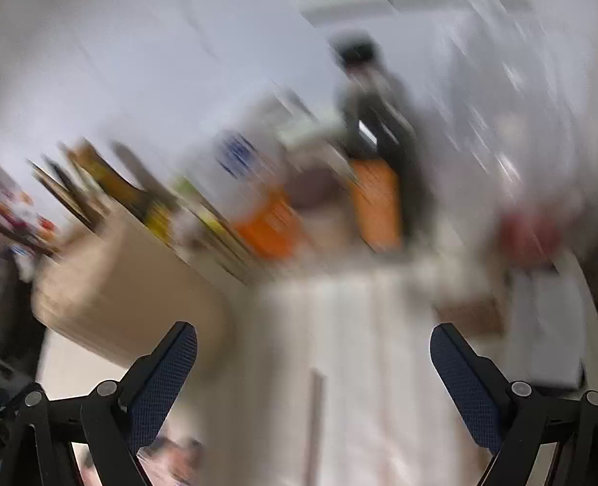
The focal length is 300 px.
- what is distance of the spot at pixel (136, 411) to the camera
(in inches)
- I'd say 2.5 in.
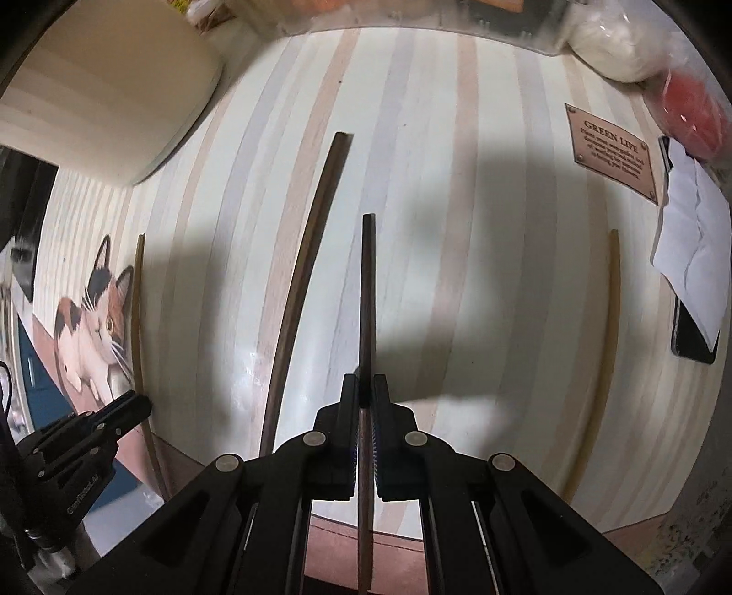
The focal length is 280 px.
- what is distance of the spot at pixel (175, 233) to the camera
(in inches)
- I'd say 6.0 in.
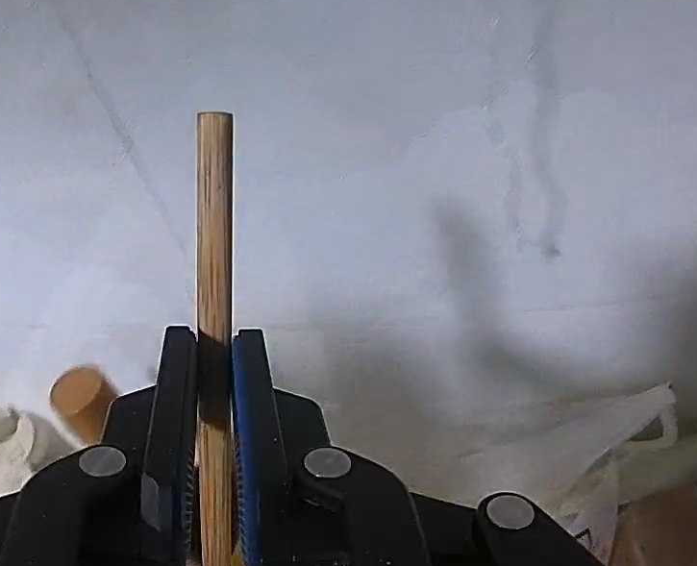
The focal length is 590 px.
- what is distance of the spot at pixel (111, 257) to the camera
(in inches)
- I'd say 10.1 in.
